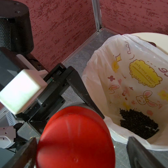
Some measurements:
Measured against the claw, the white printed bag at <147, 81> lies right.
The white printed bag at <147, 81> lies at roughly 0.355 m from the camera.
